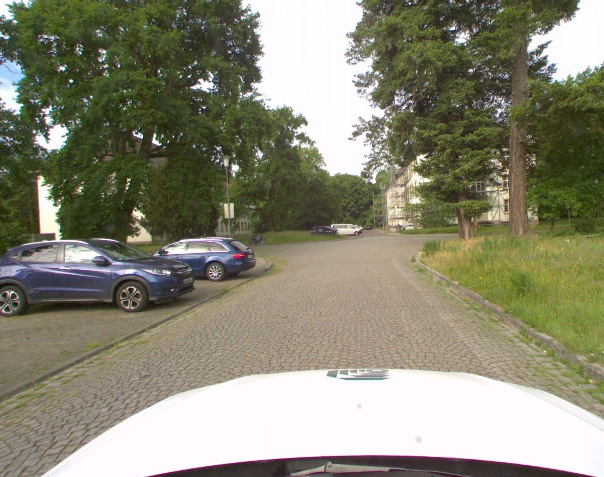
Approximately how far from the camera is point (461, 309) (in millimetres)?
6584

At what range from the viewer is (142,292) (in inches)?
340

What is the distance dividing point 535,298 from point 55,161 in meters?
34.4

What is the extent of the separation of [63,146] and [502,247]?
33.1 meters

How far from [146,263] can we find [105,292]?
38.1 inches

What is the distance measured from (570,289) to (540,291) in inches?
17.0

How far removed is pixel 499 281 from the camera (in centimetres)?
769

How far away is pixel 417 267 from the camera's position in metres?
13.5

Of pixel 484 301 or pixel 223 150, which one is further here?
pixel 223 150

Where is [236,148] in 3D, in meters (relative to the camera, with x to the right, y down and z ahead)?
(-5.05, -7.19, 31.35)

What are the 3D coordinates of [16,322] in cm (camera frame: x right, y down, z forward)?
(-560, 165, 851)

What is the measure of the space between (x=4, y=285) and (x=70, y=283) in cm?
161

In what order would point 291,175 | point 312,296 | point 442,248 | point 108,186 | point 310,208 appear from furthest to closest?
point 310,208 > point 291,175 > point 108,186 > point 442,248 > point 312,296

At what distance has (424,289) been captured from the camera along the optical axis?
28.5 feet

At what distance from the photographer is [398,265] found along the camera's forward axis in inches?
560

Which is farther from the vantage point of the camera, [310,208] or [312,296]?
[310,208]

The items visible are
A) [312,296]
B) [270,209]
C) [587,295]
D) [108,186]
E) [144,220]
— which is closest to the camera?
[587,295]

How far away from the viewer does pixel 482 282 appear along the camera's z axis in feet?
25.5

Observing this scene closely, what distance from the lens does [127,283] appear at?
29.6ft

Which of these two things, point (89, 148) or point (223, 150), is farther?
point (223, 150)

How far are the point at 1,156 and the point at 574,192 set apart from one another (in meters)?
26.7

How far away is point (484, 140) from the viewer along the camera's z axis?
18.0 meters

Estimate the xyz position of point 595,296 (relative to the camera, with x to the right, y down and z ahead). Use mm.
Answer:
(4311, 847, 5036)
